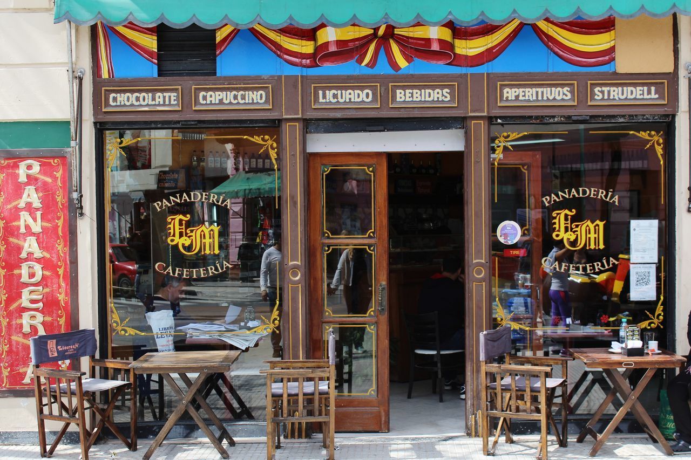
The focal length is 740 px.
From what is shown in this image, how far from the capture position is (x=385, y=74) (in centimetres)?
638

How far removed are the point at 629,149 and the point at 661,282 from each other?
122cm

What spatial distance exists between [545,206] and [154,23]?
3.71 metres

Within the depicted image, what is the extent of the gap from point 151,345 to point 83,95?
2.29 meters

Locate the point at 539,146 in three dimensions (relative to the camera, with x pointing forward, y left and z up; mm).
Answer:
(6562, -1728, 747)

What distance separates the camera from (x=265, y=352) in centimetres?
661

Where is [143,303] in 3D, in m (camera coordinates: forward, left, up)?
(6.61, 1.82, -0.66)

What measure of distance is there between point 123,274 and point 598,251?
426 centimetres

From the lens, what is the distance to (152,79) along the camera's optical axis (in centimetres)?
643

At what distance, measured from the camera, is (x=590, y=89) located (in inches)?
251

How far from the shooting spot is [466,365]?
21.0 feet

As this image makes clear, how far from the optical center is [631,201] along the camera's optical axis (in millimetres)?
6543

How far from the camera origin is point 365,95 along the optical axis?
252 inches

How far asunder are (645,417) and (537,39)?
329 centimetres

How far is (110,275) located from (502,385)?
352 cm

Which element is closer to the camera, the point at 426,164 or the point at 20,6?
the point at 20,6

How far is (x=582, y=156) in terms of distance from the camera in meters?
6.56

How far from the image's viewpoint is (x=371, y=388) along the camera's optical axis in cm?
658

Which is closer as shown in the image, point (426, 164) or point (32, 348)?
point (32, 348)

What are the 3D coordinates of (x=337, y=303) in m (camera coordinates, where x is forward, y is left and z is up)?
(6.59, 0.07, -0.66)
